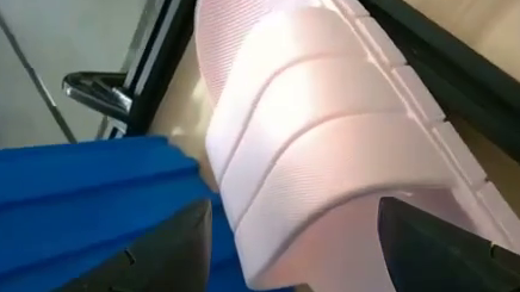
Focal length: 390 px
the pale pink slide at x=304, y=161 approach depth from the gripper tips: 1.3 cm
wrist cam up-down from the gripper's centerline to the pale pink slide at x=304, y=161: up: 1.0 cm
